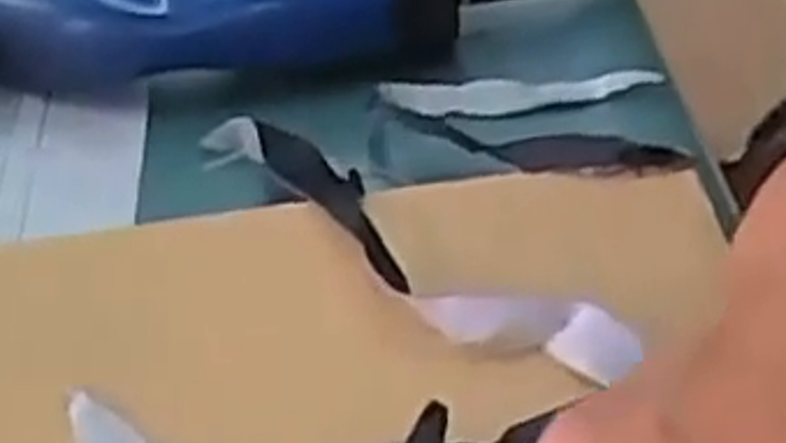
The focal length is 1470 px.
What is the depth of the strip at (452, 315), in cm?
43.1
